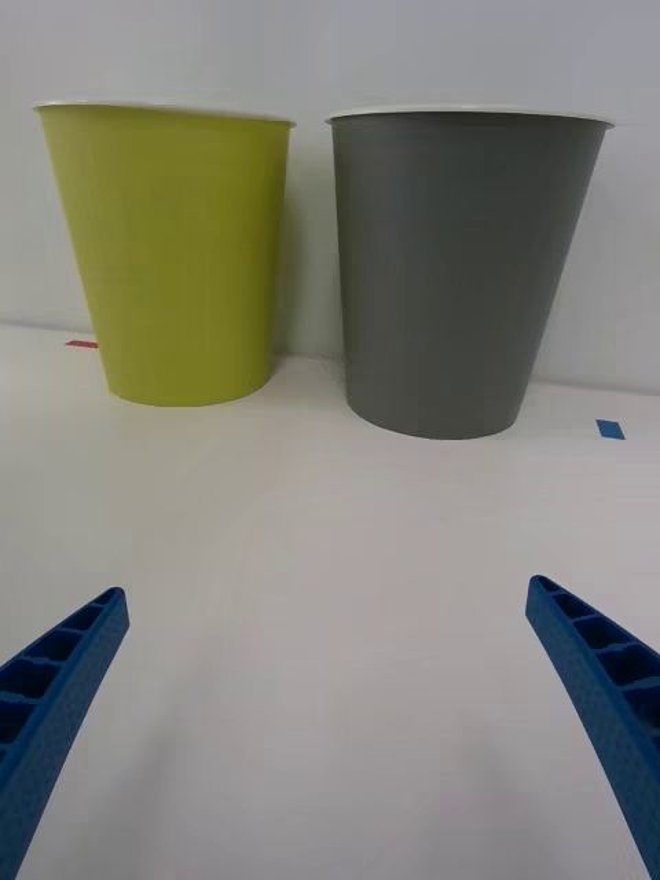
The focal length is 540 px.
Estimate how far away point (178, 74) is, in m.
0.505
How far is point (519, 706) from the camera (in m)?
0.219
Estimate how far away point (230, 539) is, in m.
0.311
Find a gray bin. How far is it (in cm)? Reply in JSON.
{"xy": [453, 257], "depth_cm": 36.5}
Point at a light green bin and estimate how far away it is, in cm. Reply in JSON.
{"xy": [178, 245], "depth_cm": 40.6}
